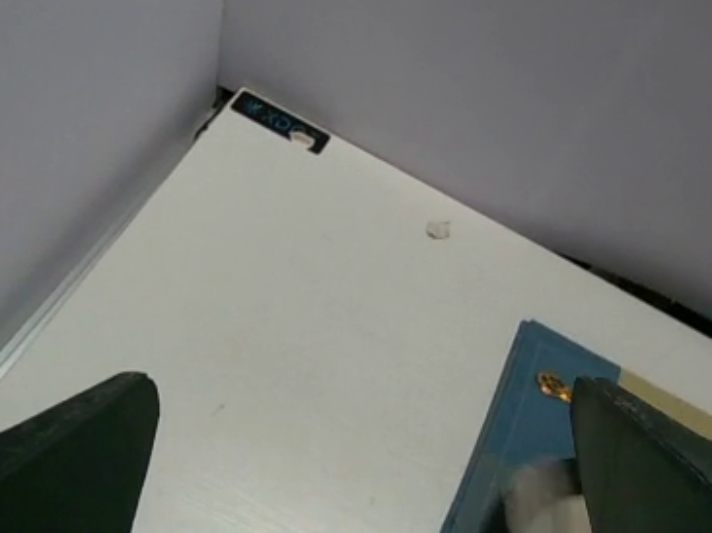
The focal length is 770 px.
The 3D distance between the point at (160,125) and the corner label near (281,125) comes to 13.4 cm.
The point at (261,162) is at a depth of 82.2 cm.
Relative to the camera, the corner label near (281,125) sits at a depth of 85.5 cm.
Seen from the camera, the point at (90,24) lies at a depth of 58.3 cm.
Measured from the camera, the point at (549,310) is 80.9 cm away.
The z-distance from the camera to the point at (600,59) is 68.4 cm.
